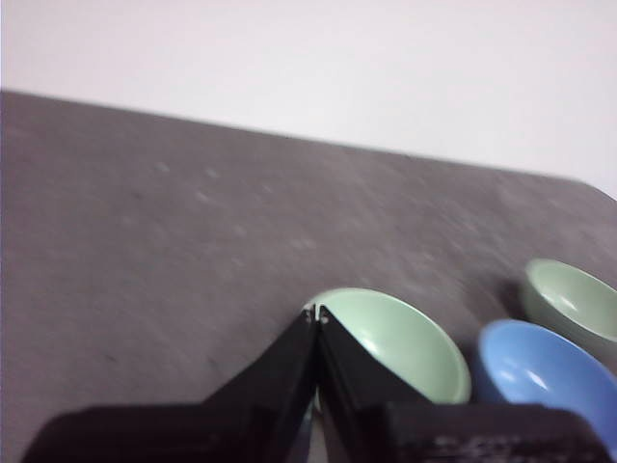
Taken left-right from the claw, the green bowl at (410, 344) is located nine centimetres right.
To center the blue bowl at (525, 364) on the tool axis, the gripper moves twenty-one centimetres right and twenty-one centimetres down.
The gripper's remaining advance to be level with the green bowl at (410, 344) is twenty-two centimetres.
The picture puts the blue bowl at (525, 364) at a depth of forty-four centimetres.
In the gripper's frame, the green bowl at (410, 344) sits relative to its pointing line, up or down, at sixteen centimetres down.
